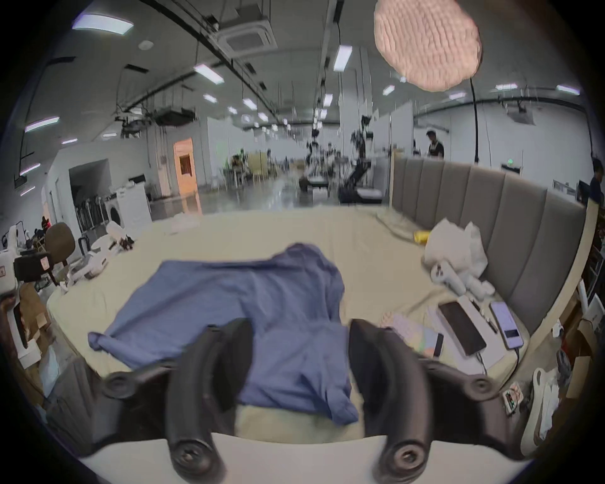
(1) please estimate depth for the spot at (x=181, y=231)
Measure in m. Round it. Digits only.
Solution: 0.89
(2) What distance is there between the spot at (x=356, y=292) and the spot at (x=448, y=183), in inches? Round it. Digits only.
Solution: 24
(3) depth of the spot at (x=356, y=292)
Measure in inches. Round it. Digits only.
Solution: 17
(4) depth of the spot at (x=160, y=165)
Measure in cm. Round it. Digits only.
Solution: 549
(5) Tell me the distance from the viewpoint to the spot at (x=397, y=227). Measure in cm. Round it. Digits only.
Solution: 78
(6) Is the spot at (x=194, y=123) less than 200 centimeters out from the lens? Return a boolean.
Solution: false
